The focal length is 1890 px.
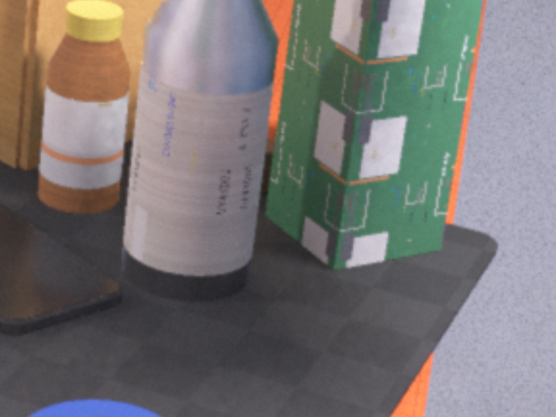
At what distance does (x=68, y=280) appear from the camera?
0.95 metres

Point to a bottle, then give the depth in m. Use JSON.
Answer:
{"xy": [201, 124], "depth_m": 0.920}

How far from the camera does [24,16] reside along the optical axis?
3.424 feet

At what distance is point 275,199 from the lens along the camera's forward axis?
1.05 m

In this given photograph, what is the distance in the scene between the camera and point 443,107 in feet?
3.29

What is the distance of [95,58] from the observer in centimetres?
100.5

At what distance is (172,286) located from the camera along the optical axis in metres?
0.96

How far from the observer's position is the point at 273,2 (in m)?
1.41

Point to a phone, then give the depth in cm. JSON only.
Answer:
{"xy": [18, 267], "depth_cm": 95.5}

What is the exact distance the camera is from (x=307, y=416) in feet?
2.87
